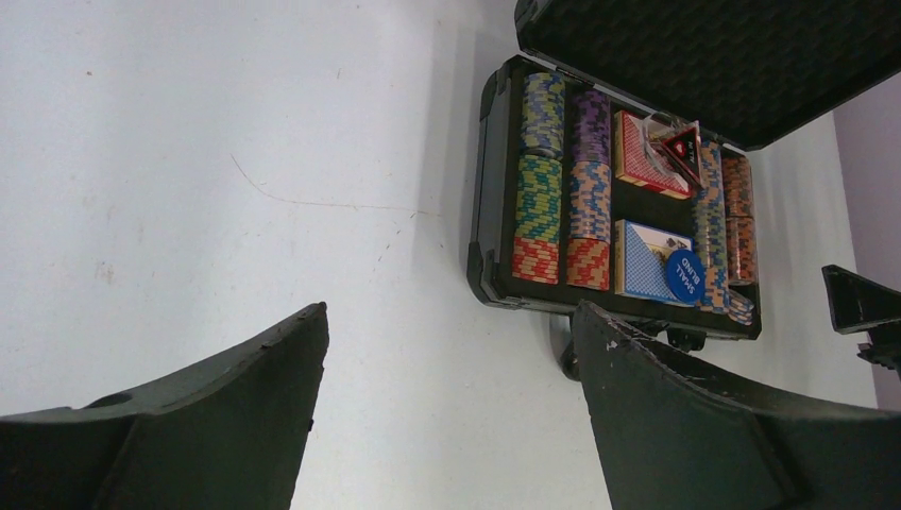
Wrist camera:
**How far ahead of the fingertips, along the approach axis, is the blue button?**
about 176 mm

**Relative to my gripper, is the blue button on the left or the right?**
right

